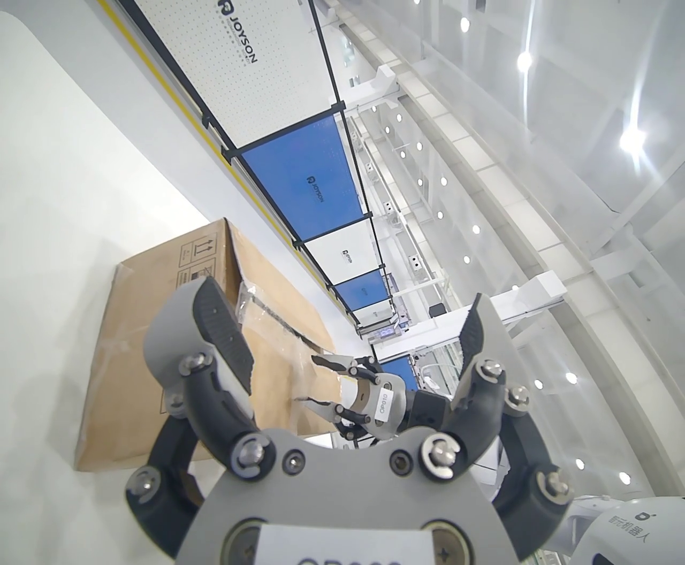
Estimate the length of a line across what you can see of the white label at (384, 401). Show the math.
True size ≈ 3.5 cm
Edge pixels: (380, 420), (387, 389)
Size in pixels = √((387 − 380)² + (420 − 389)²) = 32 px
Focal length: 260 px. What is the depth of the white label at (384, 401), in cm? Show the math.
Depth = focal length × true size ÷ size in pixels = 260 × 3.5 ÷ 32 = 28.4 cm
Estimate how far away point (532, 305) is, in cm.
506.6
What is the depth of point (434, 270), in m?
7.19
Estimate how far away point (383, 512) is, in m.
0.05
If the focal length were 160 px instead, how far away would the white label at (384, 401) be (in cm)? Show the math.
Depth = focal length × true size ÷ size in pixels = 160 × 3.5 ÷ 32 = 17.5 cm
